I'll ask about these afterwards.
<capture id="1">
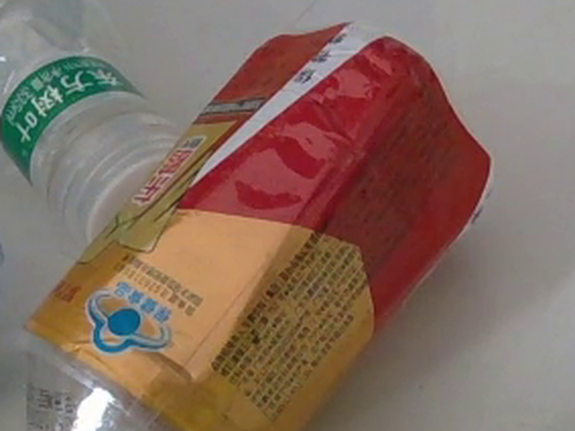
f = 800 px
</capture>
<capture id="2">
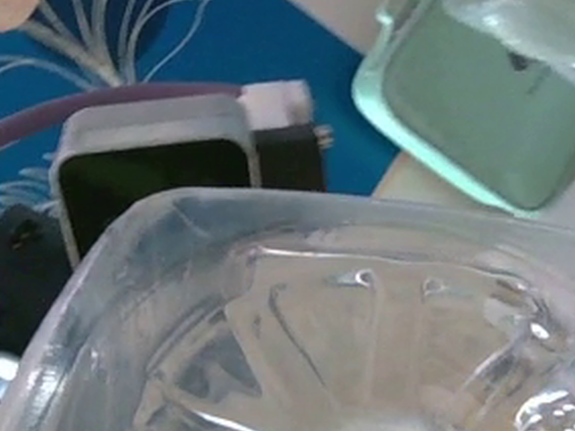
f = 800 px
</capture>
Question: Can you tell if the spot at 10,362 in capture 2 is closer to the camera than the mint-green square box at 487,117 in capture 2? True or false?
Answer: true

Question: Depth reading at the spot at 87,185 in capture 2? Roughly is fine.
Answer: 17 cm

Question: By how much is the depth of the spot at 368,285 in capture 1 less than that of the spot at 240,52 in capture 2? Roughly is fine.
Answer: 66 cm

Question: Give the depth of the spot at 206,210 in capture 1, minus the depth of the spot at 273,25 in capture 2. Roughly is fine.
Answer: -67 cm

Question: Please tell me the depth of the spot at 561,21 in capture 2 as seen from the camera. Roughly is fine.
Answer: 36 cm

